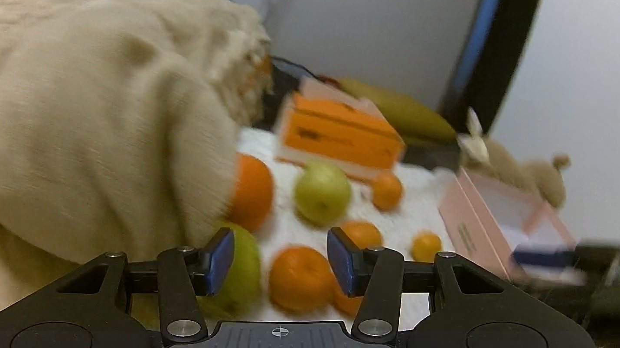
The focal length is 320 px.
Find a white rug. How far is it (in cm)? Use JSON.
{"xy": [416, 185], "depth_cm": 44.4}
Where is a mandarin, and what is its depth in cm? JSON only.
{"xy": [302, 279], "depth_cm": 20.5}
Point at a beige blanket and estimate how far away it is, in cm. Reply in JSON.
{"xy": [60, 112], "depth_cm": 11.3}
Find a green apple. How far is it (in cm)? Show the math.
Location: (322, 193)
Edge pixels: (294, 187), (350, 204)
Span in the image = sqrt((350 - 294)**2 + (204 - 187)**2) = 59 px
Real span ~ 5.7 cm
Distance from the camera = focal length * real span / span in the image = 320 * 5.7 / 59 = 30.9 cm
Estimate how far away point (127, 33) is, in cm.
14.1
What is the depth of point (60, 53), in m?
0.12
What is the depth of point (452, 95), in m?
1.91
